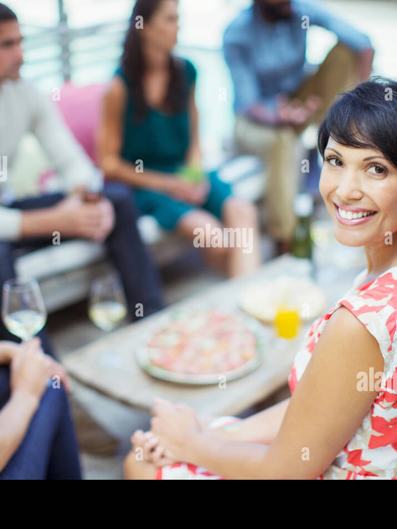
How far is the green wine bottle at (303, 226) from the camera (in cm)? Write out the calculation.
Edges: (304, 193), (301, 258)
Real size ≈ 25.1 cm
Size in pixels = √((304 − 301)² + (258 − 193)²) = 65 px
Focal length ≈ 690 px
Distance = focal length × real size / size in pixels = 690 × 25.1 / 65 = 266.4 cm
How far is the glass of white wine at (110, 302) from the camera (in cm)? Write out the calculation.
Edges: (107, 273), (107, 331)
Real size ≈ 18.5 cm
Size in pixels = 331 − 273 = 58 px
Distance = focal length × real size / size in pixels = 690 × 18.5 / 58 = 220.1 cm
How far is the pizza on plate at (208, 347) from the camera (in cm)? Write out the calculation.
Edges: (146, 343), (258, 350)
Real size ≈ 34.6 cm
Size in pixels = √((258 − 146)² + (350 − 343)²) = 112 px
Distance = focal length × real size / size in pixels = 690 × 34.6 / 112 = 213.2 cm
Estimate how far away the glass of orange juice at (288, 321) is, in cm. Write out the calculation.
Edges: (286, 307), (286, 339)
Real size ≈ 10.0 cm
Size in pixels = 339 − 307 = 32 px
Distance = focal length × real size / size in pixels = 690 × 10.0 / 32 = 215.6 cm
